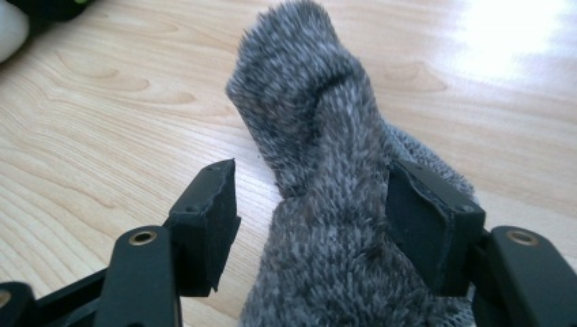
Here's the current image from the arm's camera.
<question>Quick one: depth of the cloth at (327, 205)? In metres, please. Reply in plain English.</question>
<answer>Roughly 0.088 m.</answer>
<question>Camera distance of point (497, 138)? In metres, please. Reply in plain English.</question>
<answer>Close to 0.160 m.</answer>
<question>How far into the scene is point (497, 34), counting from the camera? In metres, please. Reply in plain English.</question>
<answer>0.191 m from the camera.</answer>
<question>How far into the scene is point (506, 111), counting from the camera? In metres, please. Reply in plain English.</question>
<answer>It's roughly 0.166 m from the lens.</answer>
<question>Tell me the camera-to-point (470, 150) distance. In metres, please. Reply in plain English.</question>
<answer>Roughly 0.160 m.</answer>
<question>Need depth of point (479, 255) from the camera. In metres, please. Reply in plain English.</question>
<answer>0.066 m from the camera.</answer>
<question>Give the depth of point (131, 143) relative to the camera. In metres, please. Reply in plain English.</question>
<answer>Roughly 0.216 m.</answer>
